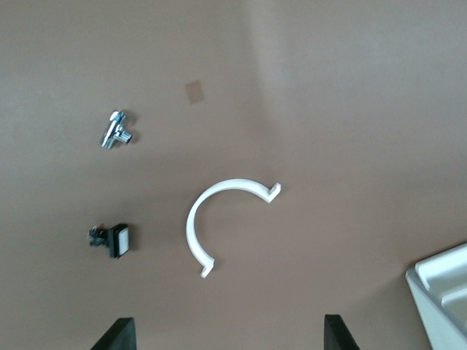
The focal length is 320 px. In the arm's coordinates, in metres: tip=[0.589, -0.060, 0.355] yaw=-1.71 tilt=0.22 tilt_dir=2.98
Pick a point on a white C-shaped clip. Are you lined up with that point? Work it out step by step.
White C-shaped clip: pixel (250, 186)
Where the gripper would land: (246, 171)
Gap right in the picture ≈ 0.007 m
Gap up in the picture ≈ -0.021 m
Picture right, in the arm's axes = (cos(yaw), sin(yaw)) = (cos(-1.71), sin(-1.71)) = (-0.139, -0.990)
Picture up, in the arm's axes = (-sin(yaw), cos(yaw)) = (0.990, -0.139)
Move = gap right * picture right + gap up * picture up = 0.007 * (-0.139, -0.990) + (-0.021) * (0.990, -0.139) = (-0.022, -0.004) m
Target = tip + move = (0.589, -0.060) + (-0.022, -0.004) = (0.567, -0.064) m
Distance to move = sqrt((-0.022)^2 + (-0.004)^2) = 0.022 m
Lined up (within 0.02 m)? 0.022 >= 0.02, so no
